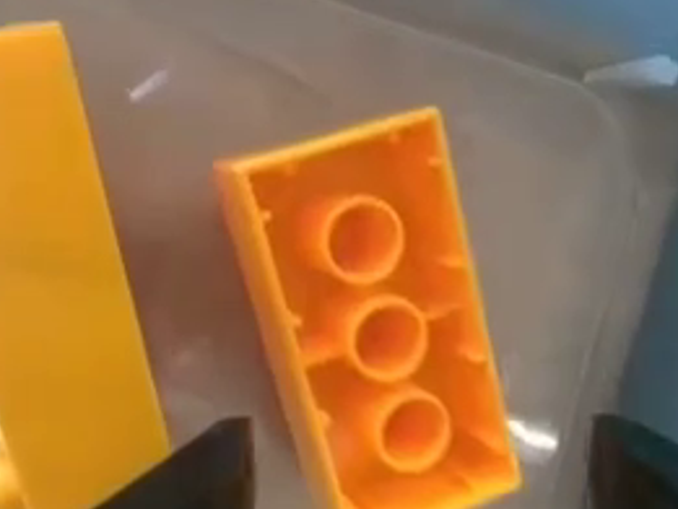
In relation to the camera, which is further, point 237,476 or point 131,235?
point 131,235

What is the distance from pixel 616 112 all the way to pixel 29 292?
0.117 m

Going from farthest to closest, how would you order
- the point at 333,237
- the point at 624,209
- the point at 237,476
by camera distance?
the point at 624,209 → the point at 333,237 → the point at 237,476

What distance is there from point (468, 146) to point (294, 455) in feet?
0.218

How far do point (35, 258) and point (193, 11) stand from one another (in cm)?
5.5

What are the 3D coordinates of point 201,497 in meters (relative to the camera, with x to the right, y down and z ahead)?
(-0.013, 0.024, 0.081)

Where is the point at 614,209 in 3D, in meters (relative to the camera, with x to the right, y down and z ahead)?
(0.056, -0.009, 0.170)

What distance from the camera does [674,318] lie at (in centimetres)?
17.2

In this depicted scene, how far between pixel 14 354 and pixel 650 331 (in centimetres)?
12.6

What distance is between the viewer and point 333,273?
0.122 meters

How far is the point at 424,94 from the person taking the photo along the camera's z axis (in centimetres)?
15.3

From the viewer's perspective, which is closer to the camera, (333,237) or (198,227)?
(333,237)

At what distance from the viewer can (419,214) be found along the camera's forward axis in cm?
12.7

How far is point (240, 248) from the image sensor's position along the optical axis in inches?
5.06

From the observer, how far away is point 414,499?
0.433 feet

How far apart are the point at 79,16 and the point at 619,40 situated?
9.6cm

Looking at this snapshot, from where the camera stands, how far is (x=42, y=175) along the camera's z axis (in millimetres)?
101

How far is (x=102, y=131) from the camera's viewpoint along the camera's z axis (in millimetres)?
137

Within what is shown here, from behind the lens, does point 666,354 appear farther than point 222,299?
Yes

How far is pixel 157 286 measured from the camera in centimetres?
14.4

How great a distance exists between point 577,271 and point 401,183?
0.197 ft

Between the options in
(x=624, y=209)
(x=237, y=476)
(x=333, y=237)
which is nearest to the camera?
(x=237, y=476)

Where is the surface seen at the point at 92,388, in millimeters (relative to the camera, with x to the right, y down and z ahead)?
(-31, 17, 105)
